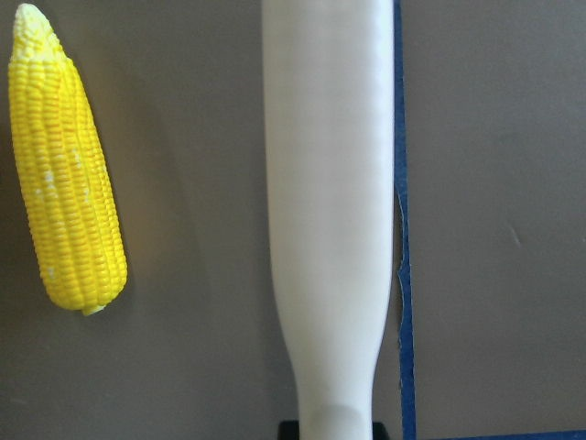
Determine whether the surface at 472,344 is located at a distance greater than 200 mm from the camera. (yes/no)
Answer:
Yes
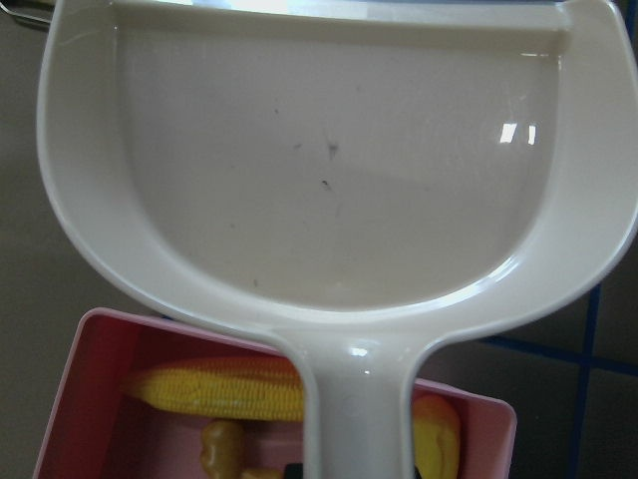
Determine whether the surface at 267,167 is located at a distance greater than 500 mm from the camera. (yes/no)
Answer:
No
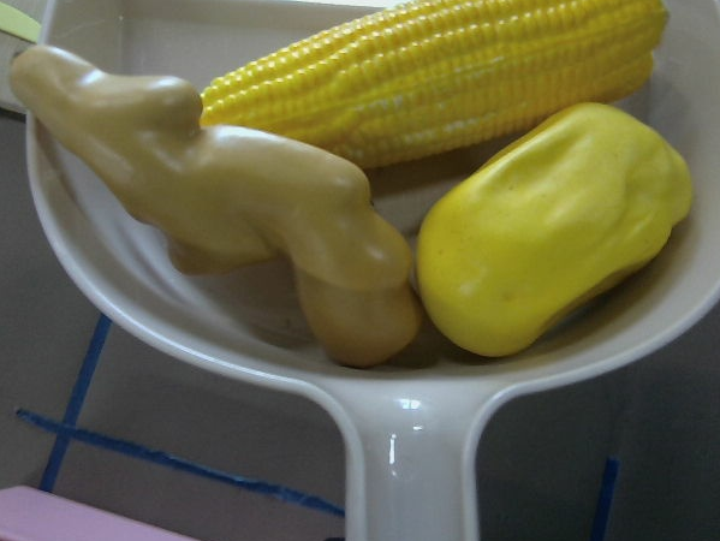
Determine whether the surface at 583,504 is located at a distance greater than 170 mm from the camera. (yes/no)
Answer:
Yes
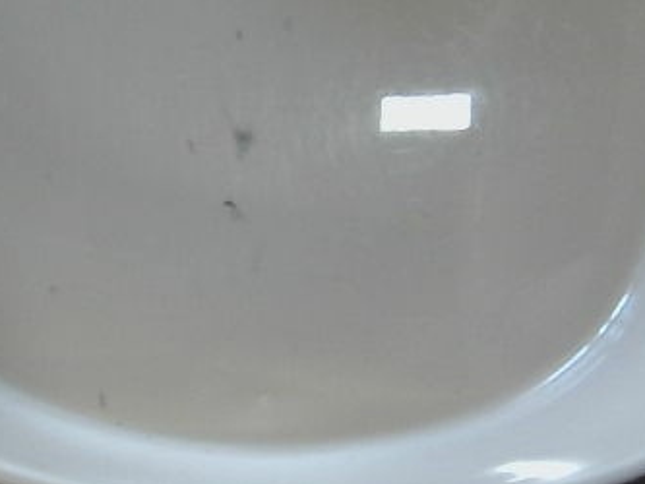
Determine whether the surface at 554,30 is located at a distance greater than 130 mm from the camera. (yes/no)
Answer:
Yes
